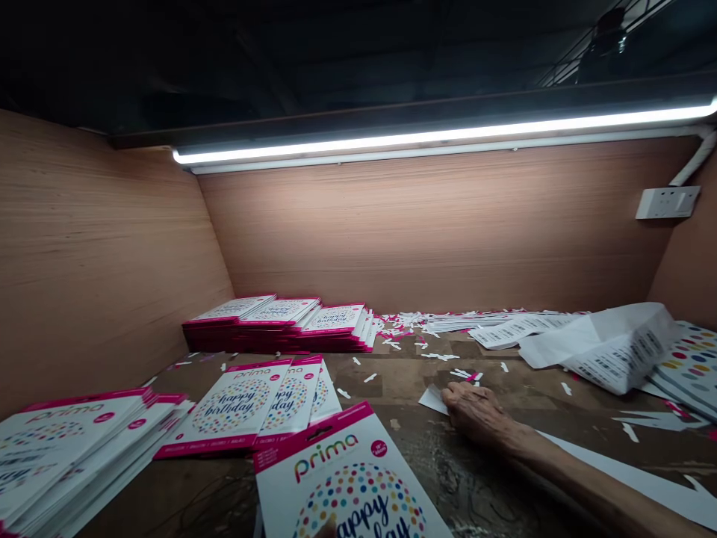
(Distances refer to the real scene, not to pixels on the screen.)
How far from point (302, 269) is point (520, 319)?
0.61 metres

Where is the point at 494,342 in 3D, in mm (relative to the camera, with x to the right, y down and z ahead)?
(311, 223, 521)

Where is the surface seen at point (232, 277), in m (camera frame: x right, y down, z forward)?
(-0.386, 0.037, 0.749)

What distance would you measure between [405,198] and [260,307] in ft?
1.77

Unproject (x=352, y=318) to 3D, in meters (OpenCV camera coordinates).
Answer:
(-0.014, 0.168, 0.600)

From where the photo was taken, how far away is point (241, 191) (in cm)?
63.4

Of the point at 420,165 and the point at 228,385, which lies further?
the point at 420,165

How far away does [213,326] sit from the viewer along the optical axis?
57.4 cm

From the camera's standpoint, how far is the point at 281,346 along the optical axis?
22.08 inches

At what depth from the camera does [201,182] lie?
25.08 inches

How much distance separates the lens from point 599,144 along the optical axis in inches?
19.63

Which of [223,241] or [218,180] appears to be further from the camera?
[223,241]

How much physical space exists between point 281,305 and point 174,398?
1.043 ft

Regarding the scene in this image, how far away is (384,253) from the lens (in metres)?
0.65

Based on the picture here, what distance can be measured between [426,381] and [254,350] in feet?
1.31

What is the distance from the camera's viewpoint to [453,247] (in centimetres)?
62.3

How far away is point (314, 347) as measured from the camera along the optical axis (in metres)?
0.55

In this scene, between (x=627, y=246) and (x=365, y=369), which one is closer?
(x=365, y=369)

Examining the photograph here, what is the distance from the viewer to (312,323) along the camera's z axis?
610mm

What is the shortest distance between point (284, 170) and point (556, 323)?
32.43 inches

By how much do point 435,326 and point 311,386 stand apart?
0.36m
